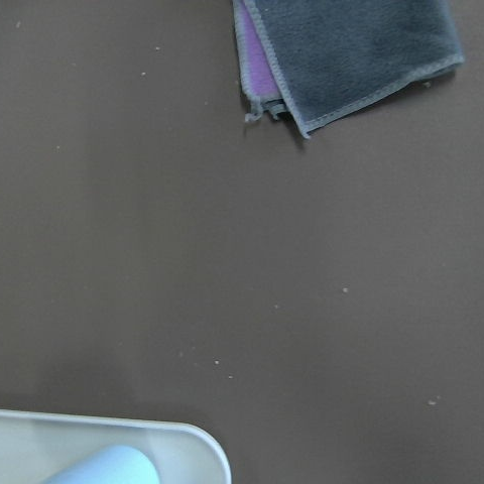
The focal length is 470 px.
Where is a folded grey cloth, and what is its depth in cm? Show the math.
Location: (350, 50)
Opposite edges: (239, 69), (456, 69)
Span in pixels = 456 − 239 = 217 px
Real span ≈ 13.1 cm
Depth = focal length × real span ÷ span in pixels = 470 × 13.1 ÷ 217 = 28.4 cm
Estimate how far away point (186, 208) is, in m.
0.317
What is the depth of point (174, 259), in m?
0.318
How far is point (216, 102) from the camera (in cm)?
31.5
